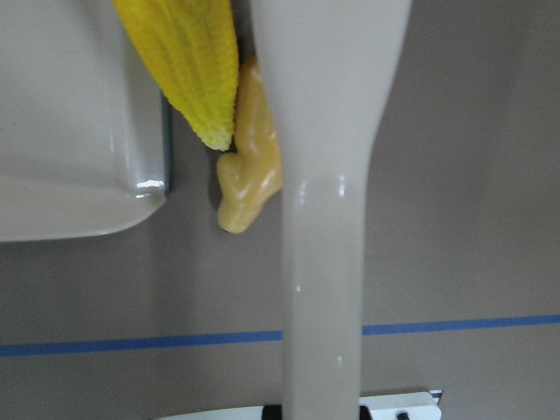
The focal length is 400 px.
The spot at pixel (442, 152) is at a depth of 25 centimetres.
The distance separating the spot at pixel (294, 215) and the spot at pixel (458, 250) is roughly 23 centimetres.
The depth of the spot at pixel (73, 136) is 21 centimetres.
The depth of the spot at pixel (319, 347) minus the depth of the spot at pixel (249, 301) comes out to -18 centimetres.
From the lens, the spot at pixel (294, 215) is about 10 centimetres away.
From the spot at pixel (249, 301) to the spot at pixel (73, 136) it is 15 centimetres.
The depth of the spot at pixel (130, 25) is 16 centimetres.
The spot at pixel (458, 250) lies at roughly 29 centimetres from the camera.
